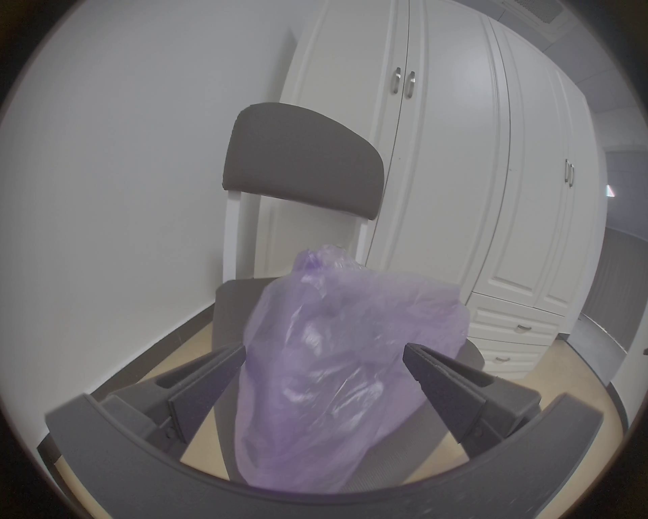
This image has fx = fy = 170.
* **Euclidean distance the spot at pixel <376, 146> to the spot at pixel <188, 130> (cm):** 59.5
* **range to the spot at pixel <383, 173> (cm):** 43.7
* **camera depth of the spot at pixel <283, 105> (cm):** 26.8
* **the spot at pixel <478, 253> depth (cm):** 45.7
